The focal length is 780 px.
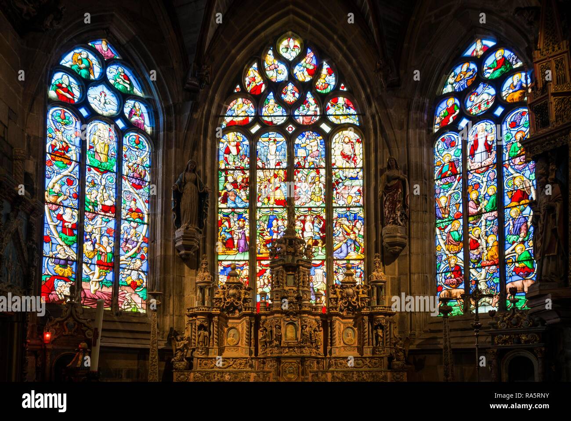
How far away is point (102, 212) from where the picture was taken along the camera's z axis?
18.6m

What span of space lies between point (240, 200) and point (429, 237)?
4877 millimetres

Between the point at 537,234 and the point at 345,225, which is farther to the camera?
the point at 345,225

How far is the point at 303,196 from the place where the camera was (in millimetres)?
20078

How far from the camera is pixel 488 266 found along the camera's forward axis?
1770 cm

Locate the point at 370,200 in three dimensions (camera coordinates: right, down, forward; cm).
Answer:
(213, -24, 1956)

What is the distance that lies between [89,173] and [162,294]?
338 cm

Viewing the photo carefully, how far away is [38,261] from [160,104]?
5.81 metres

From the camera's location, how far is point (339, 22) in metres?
20.6

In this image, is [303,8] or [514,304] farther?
[303,8]

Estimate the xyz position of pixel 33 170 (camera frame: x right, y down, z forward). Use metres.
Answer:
(-5.22, -0.83, 16.17)

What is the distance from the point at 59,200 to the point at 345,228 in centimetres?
698

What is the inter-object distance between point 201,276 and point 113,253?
9.08 feet

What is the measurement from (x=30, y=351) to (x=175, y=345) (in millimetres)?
3730

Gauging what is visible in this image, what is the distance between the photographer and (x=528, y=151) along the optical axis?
14984 mm

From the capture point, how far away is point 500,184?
58.5 ft

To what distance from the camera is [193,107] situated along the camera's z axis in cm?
2003

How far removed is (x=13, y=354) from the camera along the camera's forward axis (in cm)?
1401

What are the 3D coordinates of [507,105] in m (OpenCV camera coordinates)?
(5.20, -2.45, 18.28)

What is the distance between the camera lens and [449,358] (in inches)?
604
